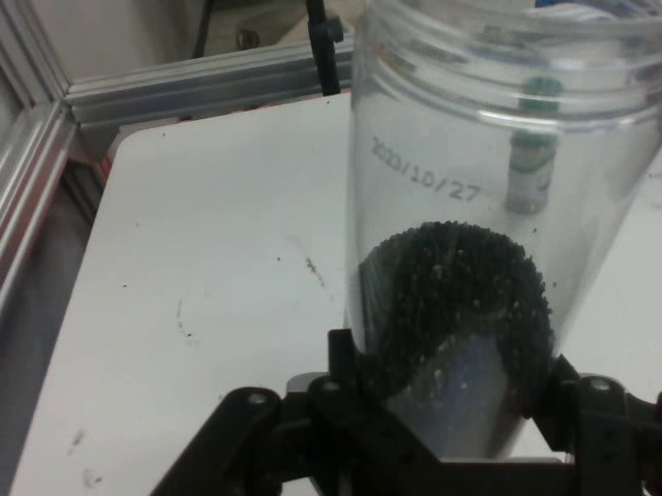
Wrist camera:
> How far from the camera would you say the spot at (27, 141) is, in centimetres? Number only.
83.2
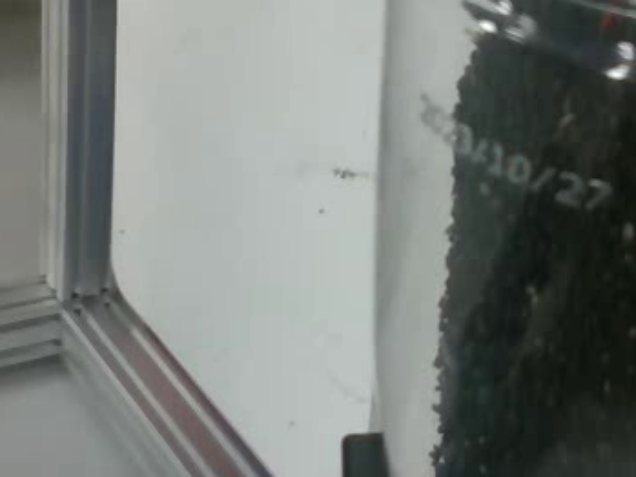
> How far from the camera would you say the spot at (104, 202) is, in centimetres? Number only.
103.2
